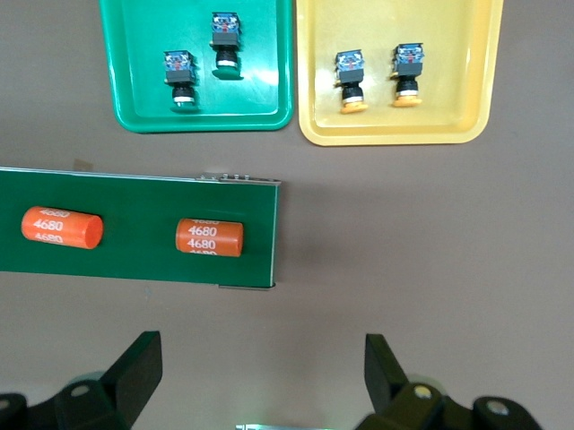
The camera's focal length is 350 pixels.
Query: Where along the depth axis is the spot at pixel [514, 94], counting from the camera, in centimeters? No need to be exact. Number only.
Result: 50
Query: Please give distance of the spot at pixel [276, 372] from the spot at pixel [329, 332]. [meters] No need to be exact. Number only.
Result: 0.12
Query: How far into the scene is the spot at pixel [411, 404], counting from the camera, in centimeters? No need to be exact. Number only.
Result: 10
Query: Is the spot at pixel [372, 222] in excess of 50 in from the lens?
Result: Nope
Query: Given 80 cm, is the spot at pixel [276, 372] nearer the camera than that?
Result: Yep
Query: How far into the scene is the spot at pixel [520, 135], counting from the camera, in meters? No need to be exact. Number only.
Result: 0.51
